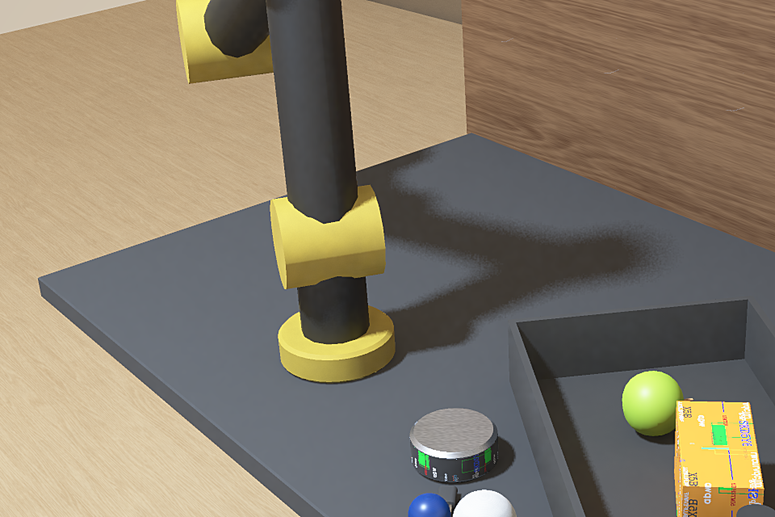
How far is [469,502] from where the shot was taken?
3.836 feet

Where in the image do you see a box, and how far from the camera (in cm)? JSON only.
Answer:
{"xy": [715, 459], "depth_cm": 115.4}

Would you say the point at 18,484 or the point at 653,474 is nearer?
the point at 653,474

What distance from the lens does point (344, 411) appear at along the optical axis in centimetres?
141.4

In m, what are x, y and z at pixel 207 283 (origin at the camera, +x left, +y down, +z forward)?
(0.226, 0.031, 1.706)

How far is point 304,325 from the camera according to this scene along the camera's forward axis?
58.39 inches

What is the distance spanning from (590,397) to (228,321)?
45.6 centimetres

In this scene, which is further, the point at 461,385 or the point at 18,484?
the point at 18,484

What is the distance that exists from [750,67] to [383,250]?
52.6cm

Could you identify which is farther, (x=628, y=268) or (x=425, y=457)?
(x=628, y=268)

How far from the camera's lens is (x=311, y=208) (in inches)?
55.35

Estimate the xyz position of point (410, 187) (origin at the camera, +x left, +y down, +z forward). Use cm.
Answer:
(-3.3, -10.2, 194.0)

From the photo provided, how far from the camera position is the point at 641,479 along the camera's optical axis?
1268 millimetres

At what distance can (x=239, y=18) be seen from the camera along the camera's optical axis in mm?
1459

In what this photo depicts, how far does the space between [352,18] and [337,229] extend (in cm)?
392.8

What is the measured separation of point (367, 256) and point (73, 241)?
88.73 inches

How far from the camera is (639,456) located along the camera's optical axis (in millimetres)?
1301

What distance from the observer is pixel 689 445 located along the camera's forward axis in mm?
1174
